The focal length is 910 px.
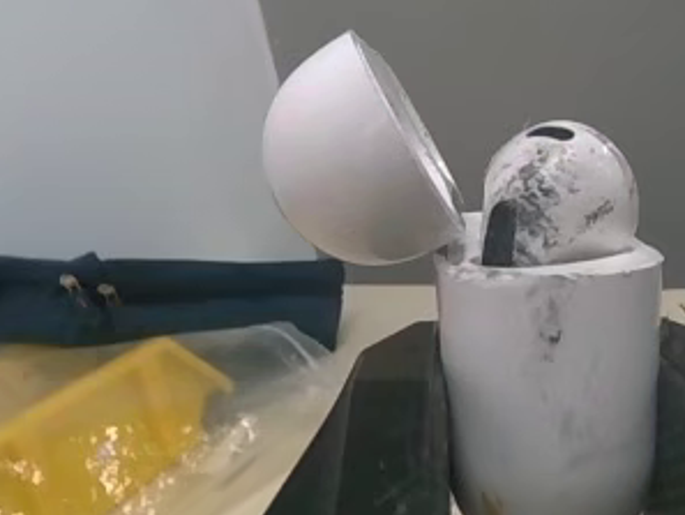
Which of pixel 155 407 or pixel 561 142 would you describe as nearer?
pixel 561 142

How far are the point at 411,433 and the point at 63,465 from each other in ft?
1.500

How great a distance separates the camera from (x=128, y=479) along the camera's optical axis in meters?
0.503

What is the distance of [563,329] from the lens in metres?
0.072

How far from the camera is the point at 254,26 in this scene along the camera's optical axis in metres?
0.931

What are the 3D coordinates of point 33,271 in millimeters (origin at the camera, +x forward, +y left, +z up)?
(608, 197, -10)

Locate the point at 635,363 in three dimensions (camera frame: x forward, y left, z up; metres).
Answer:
(0.074, -0.025, -0.009)

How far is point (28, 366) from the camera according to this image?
0.624 meters

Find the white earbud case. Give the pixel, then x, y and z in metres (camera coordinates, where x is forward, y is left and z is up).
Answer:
(547,389), at (0.073, -0.017, -0.011)

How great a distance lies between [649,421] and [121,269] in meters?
0.559

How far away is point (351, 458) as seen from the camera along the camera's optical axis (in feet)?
0.233

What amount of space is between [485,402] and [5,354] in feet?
2.029

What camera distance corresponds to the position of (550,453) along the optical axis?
0.245ft

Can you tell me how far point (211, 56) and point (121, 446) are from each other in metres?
0.469

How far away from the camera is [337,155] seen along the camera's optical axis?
0.081 meters

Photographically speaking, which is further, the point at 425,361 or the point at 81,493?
the point at 81,493

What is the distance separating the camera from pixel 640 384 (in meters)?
0.075

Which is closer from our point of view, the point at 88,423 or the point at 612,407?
the point at 612,407
